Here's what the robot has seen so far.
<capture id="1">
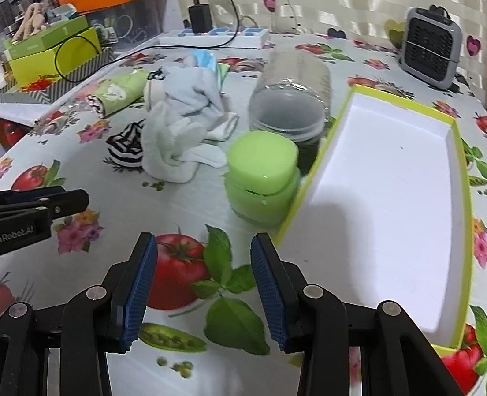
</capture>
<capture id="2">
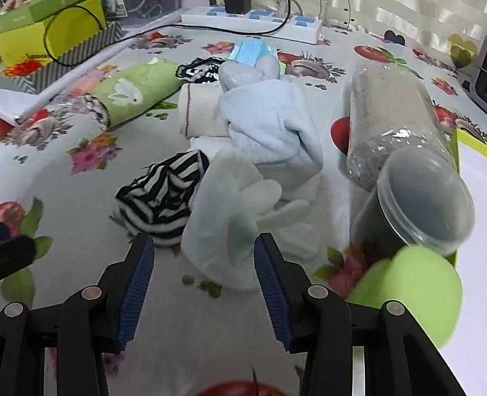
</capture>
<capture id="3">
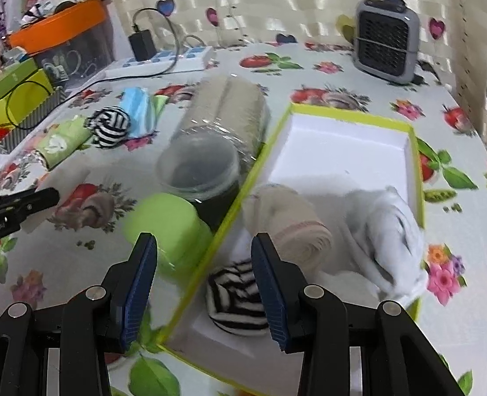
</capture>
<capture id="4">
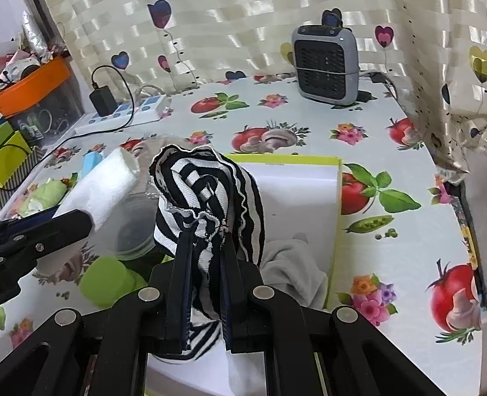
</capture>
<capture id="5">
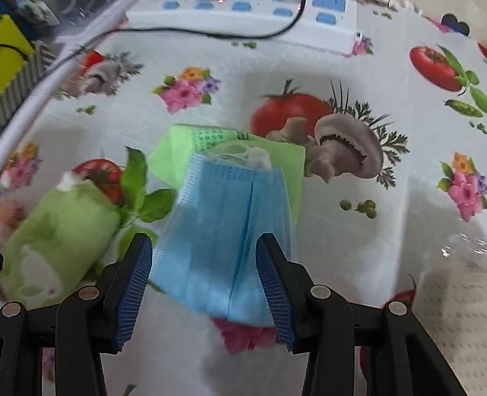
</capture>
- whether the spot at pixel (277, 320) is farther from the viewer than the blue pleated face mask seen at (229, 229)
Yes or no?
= no
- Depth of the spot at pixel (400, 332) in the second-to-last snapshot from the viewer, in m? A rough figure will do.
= 0.18
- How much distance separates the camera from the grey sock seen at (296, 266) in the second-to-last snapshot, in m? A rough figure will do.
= 0.19
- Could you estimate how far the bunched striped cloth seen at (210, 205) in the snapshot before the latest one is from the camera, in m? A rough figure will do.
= 0.12
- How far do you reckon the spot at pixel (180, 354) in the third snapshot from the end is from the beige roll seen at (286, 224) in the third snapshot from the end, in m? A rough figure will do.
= 0.11
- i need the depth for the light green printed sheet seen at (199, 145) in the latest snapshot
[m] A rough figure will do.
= 0.18
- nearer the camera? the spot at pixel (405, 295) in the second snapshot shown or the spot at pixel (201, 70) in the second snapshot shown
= spot at pixel (405, 295) in the second snapshot shown
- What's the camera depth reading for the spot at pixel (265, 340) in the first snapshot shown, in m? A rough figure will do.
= 0.16
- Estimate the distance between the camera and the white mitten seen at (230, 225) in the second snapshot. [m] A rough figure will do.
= 0.13
